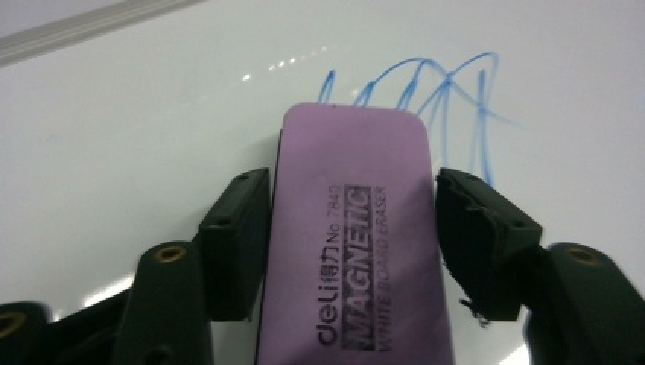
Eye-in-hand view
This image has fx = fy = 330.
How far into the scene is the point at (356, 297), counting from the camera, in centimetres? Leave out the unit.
7.8
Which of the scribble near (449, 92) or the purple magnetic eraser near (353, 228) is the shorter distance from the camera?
purple magnetic eraser
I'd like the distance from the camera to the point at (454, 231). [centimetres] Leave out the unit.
8.1
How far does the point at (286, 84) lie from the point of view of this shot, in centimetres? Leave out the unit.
15.6
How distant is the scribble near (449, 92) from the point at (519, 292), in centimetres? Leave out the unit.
11.6
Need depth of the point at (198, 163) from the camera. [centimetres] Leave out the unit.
13.4
